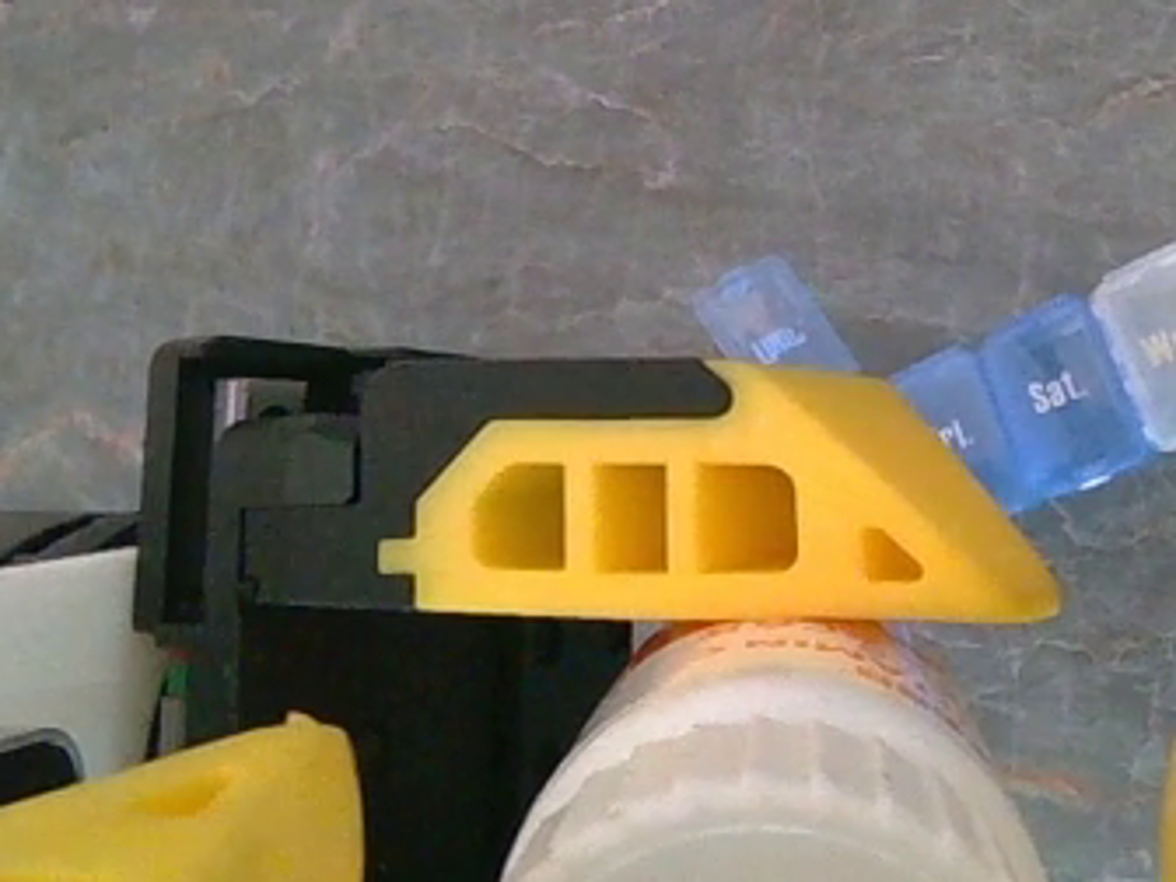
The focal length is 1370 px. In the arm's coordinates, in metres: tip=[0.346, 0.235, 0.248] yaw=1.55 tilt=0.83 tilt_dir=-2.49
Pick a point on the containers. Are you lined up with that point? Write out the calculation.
Containers: pixel (1097, 390)
Spot straight below the gripper: (761, 790)
Gap right in the image: about -0.052 m (as if seen from straight overhead; perspective puts the point's pixel right of the landing spot)
Gap up in the image: about 0.044 m
Image right, in the arm's axes = (cos(yaw), sin(yaw)) = (cos(1.55), sin(1.55)) = (0.021, 1.000)
Image up, in the arm's axes = (-sin(yaw), cos(yaw)) = (-1.000, 0.021)
Move = gap right * image right + gap up * image up = -0.052 * (0.021, 1.000) + 0.044 * (-1.000, 0.021) = (-0.045, -0.051) m
New position = tip + move = (0.346, 0.235) + (-0.045, -0.051) = (0.301, 0.184) m
Distance to move = sqrt((-0.045)^2 + (-0.051)^2) = 0.068 m
Lined up (within 0.02 m)? 0.068 >= 0.02, so no
